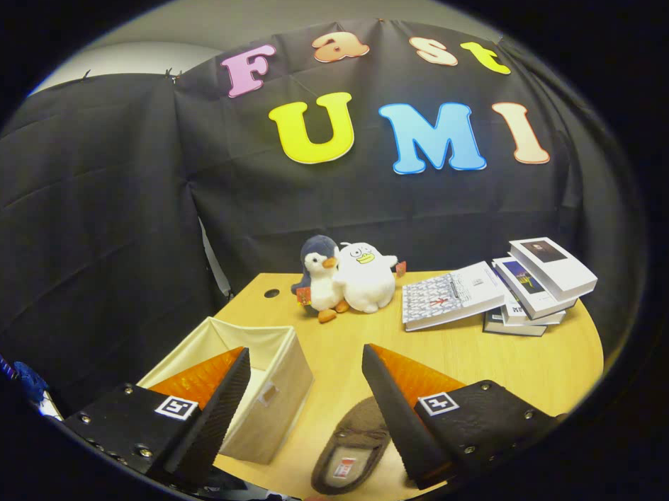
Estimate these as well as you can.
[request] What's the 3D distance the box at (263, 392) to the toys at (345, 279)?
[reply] 14.8 inches.
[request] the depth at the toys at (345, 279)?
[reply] 22.0 inches.
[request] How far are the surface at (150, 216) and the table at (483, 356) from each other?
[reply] 49.2 inches.
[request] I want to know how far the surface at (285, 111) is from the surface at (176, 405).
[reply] 39.3 inches.
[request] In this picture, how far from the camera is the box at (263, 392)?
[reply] 8.5 inches.
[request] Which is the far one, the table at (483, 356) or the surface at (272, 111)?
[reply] The surface at (272, 111).
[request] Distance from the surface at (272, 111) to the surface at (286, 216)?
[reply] 20.4 inches.
